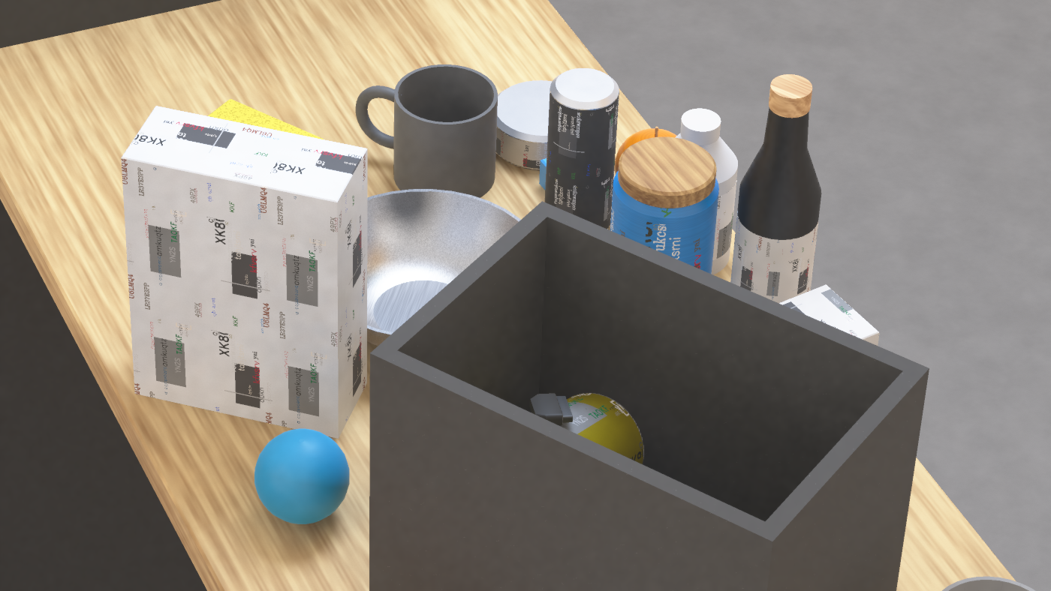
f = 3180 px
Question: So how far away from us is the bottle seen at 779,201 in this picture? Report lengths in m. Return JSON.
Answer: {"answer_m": 2.3}

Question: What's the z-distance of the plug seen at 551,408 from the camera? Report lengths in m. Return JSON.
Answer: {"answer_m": 2.1}

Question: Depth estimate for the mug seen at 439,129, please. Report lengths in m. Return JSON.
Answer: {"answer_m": 2.5}

